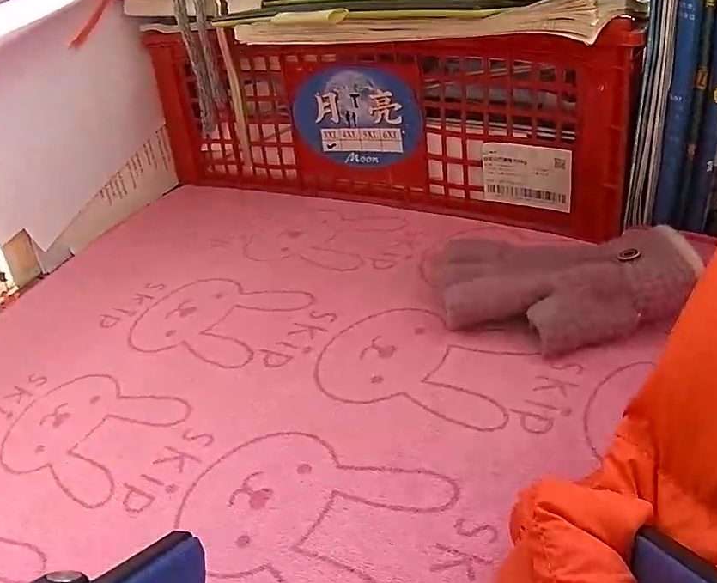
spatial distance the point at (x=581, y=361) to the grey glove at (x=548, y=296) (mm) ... 35
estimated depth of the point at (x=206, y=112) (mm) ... 458
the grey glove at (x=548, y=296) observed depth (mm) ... 300
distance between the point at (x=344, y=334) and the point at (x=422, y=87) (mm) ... 178
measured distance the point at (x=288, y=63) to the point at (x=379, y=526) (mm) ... 338
